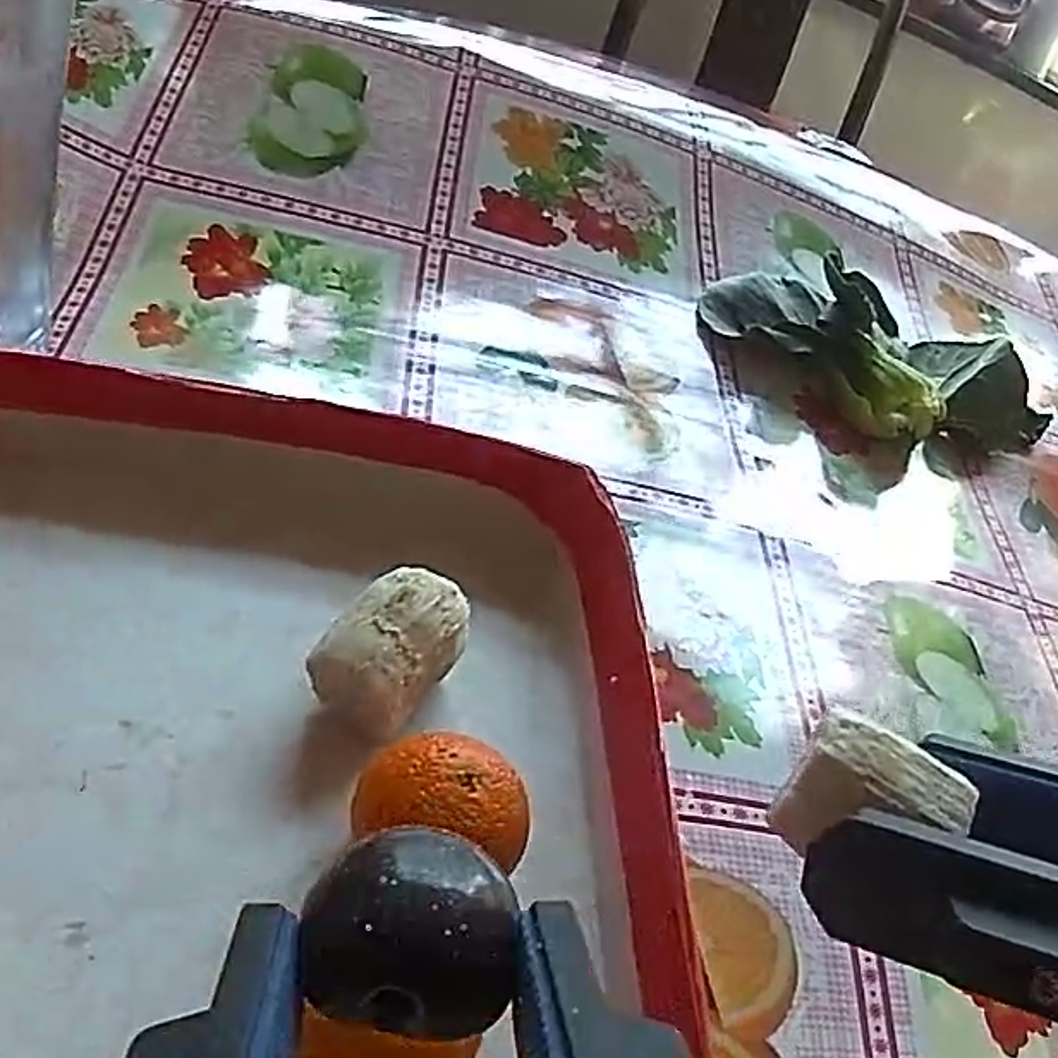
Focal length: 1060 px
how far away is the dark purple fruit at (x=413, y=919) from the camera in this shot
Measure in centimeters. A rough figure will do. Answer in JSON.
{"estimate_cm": 12}
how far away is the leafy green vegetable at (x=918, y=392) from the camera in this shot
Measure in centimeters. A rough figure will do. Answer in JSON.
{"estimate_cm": 38}
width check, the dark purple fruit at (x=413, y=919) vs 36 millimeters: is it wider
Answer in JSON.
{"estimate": false}
